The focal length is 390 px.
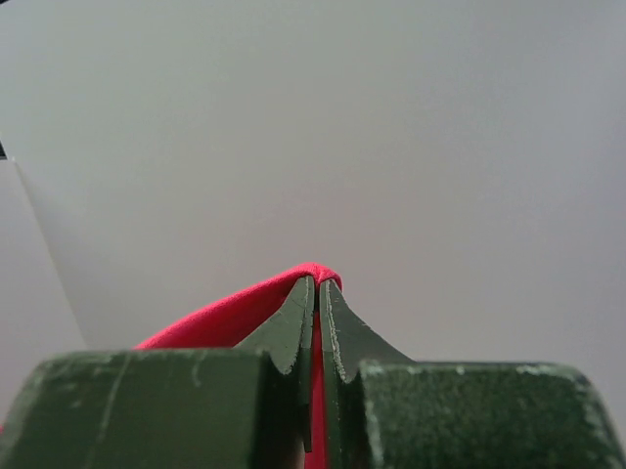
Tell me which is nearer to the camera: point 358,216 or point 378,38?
point 378,38

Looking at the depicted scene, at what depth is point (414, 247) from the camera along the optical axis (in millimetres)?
664

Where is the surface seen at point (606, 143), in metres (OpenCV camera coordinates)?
(0.415, -0.141, 0.551)

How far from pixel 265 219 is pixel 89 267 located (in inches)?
18.19

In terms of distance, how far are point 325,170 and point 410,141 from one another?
15.0 centimetres

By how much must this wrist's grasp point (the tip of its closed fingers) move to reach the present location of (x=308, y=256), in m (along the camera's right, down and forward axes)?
(-0.021, 0.012, 0.570)

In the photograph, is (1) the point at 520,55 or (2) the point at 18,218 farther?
(2) the point at 18,218

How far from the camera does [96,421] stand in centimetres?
3.0

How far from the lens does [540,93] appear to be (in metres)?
0.553

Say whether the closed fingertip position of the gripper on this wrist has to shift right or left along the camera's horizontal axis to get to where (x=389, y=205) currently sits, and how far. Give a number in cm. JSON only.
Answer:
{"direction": "right", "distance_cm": 11.8}

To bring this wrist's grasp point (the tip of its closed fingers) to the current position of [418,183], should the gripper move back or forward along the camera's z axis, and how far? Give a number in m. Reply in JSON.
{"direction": "forward", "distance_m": 0.484}

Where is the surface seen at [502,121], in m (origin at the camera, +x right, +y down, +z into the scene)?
(0.274, -0.180, 0.578)

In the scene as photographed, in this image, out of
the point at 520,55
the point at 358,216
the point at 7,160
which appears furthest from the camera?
the point at 7,160

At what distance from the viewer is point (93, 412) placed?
0.101 ft

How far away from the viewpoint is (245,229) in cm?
73.9

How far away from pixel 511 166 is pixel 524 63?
148 millimetres

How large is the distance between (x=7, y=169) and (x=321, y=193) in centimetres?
73.5

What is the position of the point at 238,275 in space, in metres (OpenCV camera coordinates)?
(-0.165, 0.069, 0.771)

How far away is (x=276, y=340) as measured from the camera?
0.086m

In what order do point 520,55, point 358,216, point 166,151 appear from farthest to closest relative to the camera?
point 166,151 → point 358,216 → point 520,55

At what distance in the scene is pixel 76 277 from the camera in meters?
0.890

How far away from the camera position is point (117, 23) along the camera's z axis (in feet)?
2.272

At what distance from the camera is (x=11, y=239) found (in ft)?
2.753

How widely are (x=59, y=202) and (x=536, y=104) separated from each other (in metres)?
0.947

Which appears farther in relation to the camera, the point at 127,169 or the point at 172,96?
the point at 127,169

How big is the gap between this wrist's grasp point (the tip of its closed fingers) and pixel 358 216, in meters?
0.532

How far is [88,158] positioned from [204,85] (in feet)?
1.031
